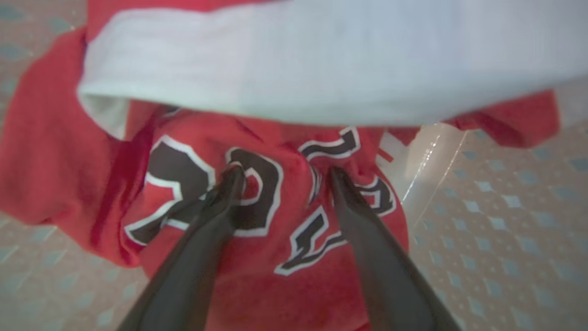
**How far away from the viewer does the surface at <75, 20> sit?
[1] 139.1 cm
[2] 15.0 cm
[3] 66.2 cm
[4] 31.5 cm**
[2]

